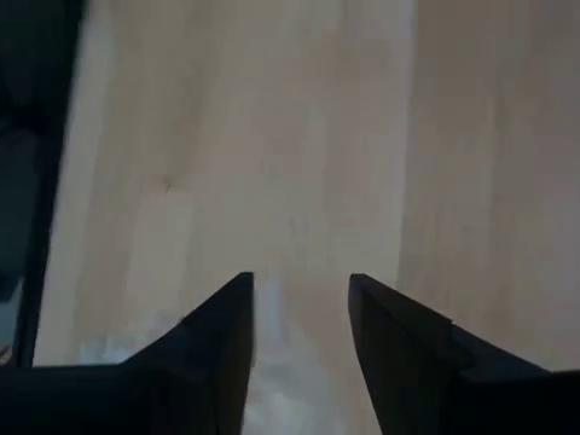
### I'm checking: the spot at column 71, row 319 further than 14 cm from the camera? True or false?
True

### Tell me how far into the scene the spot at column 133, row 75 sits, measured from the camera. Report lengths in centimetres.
Roughly 27.7 cm.

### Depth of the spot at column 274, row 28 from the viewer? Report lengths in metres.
I'd say 0.252 m.

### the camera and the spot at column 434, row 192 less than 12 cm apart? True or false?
False

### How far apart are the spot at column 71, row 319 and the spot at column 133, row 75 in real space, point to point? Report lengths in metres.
0.179 m

